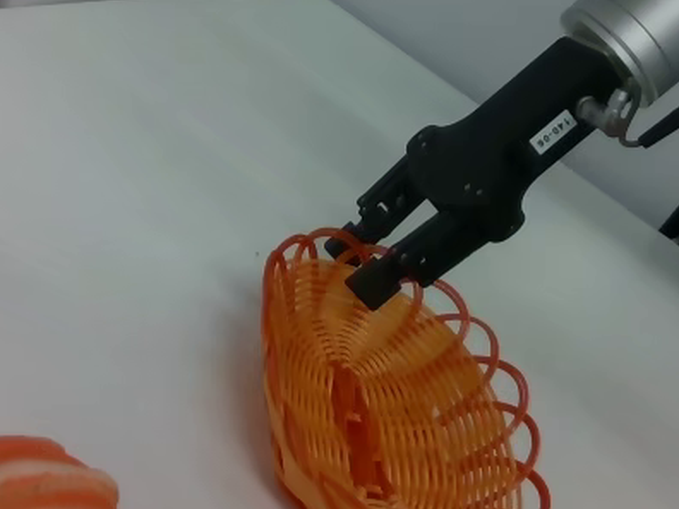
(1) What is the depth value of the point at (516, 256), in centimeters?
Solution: 68.4
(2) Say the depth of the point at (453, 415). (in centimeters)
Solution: 43.7
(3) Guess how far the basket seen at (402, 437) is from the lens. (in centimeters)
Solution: 43.2
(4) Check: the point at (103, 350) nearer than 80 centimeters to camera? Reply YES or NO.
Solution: YES
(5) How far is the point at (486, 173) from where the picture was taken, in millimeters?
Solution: 409
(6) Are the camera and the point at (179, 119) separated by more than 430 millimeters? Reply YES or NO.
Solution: YES
